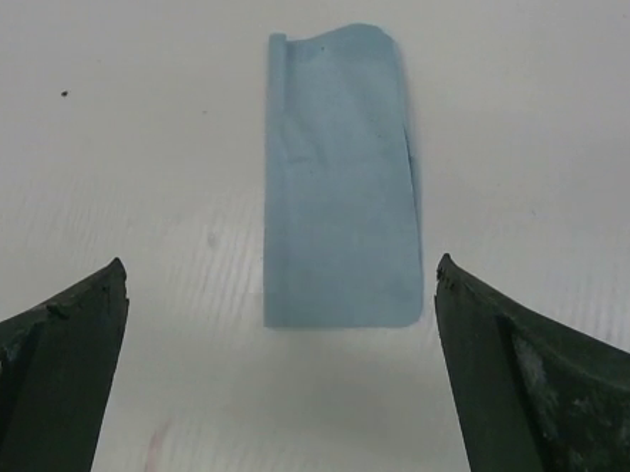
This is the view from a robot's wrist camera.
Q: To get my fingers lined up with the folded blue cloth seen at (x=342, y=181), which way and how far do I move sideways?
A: right 24 mm
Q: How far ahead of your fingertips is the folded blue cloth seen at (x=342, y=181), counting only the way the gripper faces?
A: 86 mm
